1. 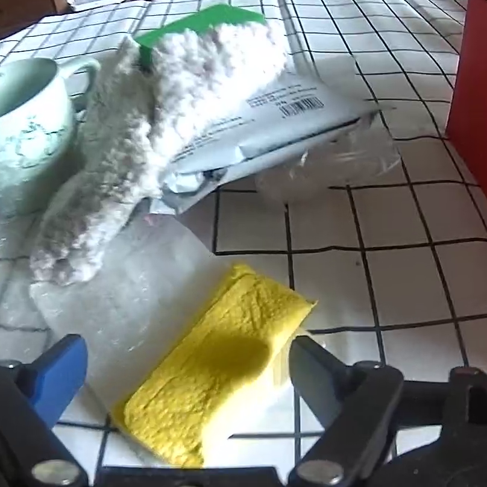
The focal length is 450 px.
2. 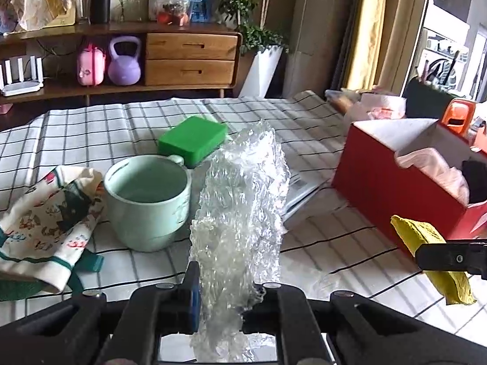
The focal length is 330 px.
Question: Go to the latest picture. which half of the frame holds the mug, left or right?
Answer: left

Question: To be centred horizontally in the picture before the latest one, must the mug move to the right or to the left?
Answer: right

